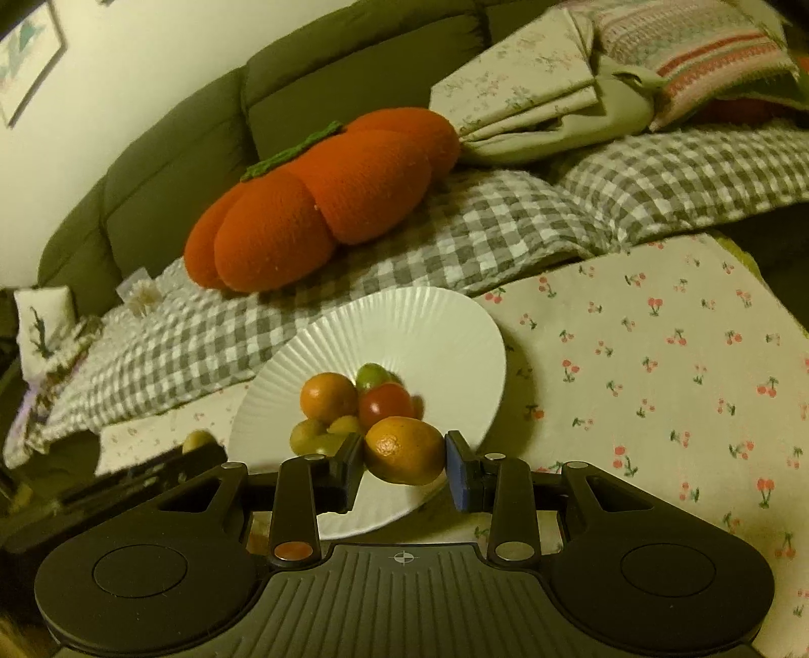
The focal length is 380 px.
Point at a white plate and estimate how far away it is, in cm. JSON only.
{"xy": [434, 336], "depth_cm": 27.7}
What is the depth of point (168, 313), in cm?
46.1
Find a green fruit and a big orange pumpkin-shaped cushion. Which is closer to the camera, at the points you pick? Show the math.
Green fruit: pixel (372, 375), depth ≈ 26.9 cm
Big orange pumpkin-shaped cushion: pixel (273, 238), depth ≈ 31.5 cm
Comparison: 26.9 < 31.5
Closer: green fruit
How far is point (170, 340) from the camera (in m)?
0.411
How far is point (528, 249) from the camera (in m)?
0.295
